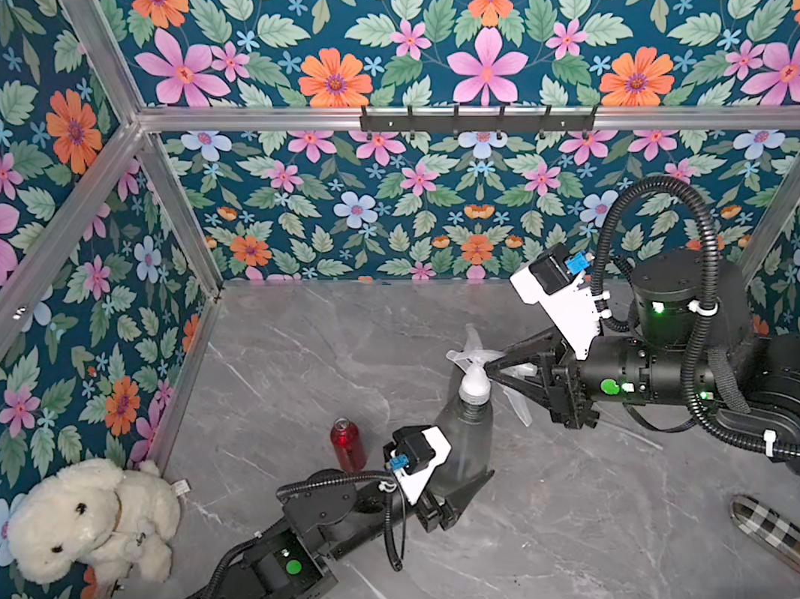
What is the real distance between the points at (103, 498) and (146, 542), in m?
0.104
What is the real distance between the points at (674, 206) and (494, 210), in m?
0.365
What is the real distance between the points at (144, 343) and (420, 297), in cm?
55.2
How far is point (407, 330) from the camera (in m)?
1.150
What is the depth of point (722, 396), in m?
0.415
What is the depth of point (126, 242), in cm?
96.7
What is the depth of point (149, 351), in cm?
104.2
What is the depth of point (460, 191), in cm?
109.4
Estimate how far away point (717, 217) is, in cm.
114.0
